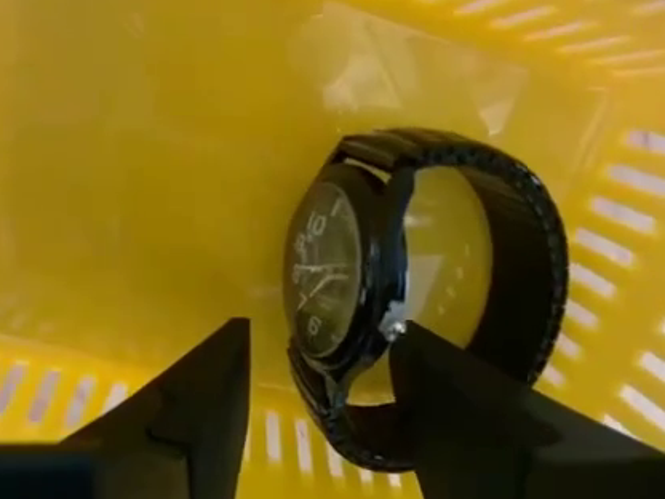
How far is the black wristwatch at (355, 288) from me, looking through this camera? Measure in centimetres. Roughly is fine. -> Roughly 8 cm.
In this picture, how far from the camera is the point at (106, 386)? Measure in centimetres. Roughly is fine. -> 11 cm, roughly.
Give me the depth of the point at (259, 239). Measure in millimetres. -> Its depth is about 111 mm.
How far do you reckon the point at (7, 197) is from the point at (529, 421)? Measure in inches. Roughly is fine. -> Close to 4 in.
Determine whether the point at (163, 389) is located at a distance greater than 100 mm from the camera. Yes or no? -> No.
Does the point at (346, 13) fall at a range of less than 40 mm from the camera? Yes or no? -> No.
